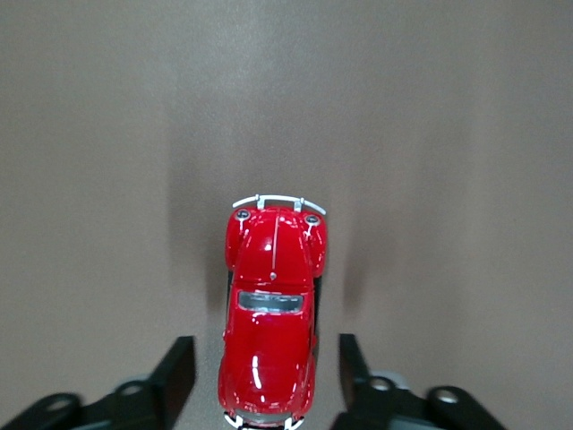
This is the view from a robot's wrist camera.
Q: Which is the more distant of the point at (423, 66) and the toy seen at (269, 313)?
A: the point at (423, 66)
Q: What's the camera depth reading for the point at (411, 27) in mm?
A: 154 mm
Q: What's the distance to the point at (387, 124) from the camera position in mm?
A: 158 mm
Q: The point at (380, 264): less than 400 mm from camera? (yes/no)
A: yes
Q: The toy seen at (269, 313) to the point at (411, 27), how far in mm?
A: 139 mm
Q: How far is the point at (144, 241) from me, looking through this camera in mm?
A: 162 mm
